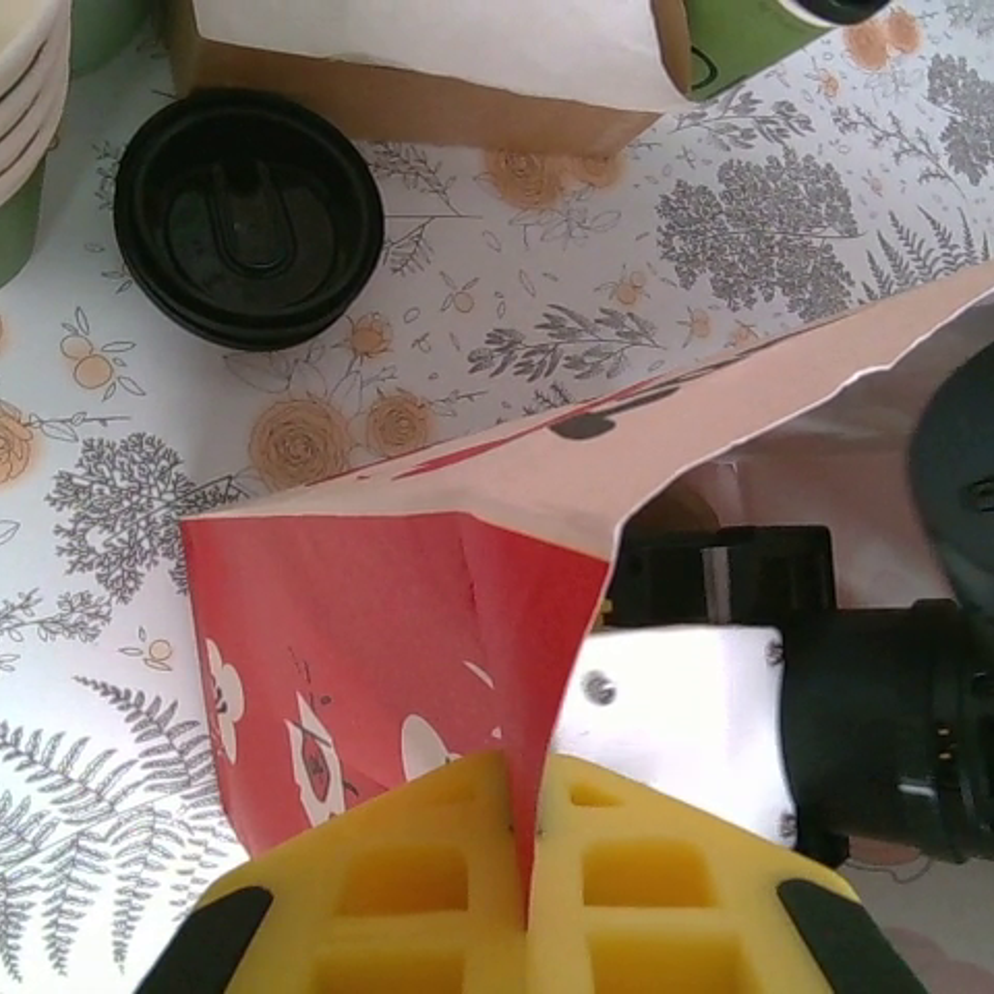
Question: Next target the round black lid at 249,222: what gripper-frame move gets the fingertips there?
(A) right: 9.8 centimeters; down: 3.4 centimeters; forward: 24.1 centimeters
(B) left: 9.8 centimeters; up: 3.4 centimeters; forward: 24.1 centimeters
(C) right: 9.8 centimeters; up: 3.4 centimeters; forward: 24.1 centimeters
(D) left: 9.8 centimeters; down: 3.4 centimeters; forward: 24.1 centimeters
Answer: B

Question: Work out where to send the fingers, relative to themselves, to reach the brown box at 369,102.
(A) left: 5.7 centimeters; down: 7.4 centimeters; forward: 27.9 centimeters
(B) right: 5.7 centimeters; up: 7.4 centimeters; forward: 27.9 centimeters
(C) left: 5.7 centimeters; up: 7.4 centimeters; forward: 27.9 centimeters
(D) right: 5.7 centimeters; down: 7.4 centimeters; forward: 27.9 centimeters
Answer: C

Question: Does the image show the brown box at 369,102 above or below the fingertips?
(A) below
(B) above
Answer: B

